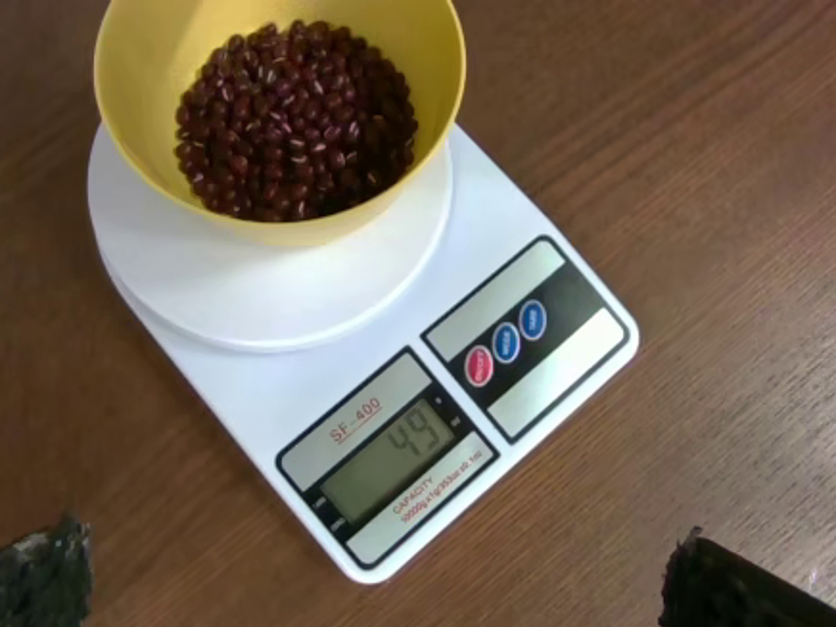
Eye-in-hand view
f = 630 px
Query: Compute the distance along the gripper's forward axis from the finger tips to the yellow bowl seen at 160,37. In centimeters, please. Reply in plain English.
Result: For the fingertips to be even with the yellow bowl seen at 160,37, the arm must advance 17.4 centimeters.
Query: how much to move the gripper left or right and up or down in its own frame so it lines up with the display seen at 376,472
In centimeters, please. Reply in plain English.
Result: In the tool frame, pointing the fingers straight at the display seen at 376,472 calls for a shift of 0.4 centimeters left and 7.5 centimeters down.
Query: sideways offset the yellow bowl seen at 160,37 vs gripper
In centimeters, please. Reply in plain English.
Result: The lateral move that lines the hand up with the yellow bowl seen at 160,37 is 8.1 centimeters left.
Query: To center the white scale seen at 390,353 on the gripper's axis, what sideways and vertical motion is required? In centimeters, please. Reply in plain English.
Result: The in-plane displacement from the gripper axis to the white scale seen at 390,353 amounts to 0.1 centimeters right and 3.7 centimeters down.
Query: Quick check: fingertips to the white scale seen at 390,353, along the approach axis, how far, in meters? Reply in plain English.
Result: Depth-wise, along the approach, the white scale seen at 390,353 lies in front of the fingers by 0.146 meters.
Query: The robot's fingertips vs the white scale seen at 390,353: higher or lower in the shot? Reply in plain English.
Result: In the shot, the robot's fingertips appear lower than the white scale seen at 390,353.
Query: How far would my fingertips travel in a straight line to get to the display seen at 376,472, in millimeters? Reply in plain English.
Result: The distance from the fingertips to the display seen at 376,472 is 142 millimeters.
